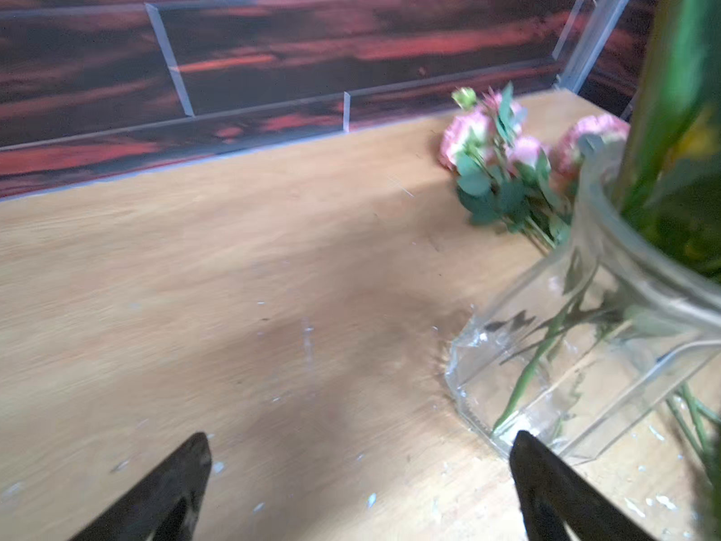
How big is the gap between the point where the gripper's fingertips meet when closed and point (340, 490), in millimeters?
138

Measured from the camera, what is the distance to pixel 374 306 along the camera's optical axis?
0.288m

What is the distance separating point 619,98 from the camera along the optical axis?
585 mm

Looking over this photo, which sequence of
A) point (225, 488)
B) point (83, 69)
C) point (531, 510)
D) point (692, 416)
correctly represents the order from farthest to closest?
point (83, 69), point (692, 416), point (225, 488), point (531, 510)

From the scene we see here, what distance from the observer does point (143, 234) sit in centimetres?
32.2

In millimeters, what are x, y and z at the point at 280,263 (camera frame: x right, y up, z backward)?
(-83, 6, -311)

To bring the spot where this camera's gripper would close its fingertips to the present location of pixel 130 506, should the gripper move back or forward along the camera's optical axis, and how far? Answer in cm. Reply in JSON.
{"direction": "back", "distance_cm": 3.4}

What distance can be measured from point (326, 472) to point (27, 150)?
1.484 ft

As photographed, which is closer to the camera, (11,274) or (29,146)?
(11,274)

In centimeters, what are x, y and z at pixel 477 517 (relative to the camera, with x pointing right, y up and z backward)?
(7.6, -15.2, -19.9)

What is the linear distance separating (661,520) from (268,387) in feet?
0.935

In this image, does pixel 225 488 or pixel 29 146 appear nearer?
pixel 225 488

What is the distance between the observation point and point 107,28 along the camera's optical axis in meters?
0.302

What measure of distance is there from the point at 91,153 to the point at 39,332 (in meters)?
0.223

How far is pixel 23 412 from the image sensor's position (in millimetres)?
213

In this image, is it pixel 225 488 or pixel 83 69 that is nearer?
pixel 225 488

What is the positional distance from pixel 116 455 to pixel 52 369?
94 mm

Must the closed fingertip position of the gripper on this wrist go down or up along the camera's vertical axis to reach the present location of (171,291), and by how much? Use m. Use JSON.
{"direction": "up", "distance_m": 0.033}

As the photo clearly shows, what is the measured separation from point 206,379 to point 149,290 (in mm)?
110

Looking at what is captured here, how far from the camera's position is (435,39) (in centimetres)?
46.5

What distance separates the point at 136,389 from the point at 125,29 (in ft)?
1.102

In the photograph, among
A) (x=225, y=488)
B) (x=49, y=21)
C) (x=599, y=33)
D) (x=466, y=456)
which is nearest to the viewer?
(x=225, y=488)

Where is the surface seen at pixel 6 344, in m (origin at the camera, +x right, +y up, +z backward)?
(-0.292, -0.057, -0.241)

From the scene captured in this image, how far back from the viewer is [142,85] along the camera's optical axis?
344 mm

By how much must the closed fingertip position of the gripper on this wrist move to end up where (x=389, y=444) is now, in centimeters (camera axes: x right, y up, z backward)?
(2.3, -6.8, -12.5)

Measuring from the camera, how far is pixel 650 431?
0.786 ft

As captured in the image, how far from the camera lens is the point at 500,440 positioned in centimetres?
22.5
